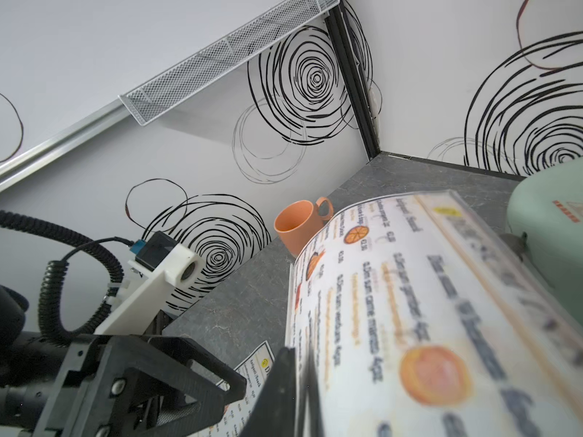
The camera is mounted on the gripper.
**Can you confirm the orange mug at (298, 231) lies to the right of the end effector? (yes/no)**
no

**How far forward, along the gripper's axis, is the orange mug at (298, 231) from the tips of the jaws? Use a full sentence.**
The remaining forward travel before the fingers are even with the orange mug at (298, 231) is 336 mm.

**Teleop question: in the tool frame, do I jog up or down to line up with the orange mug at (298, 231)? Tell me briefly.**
You'd move down.

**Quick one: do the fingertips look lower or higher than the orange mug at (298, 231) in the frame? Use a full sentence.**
In the frame, the fingertips appear lower than the orange mug at (298, 231).

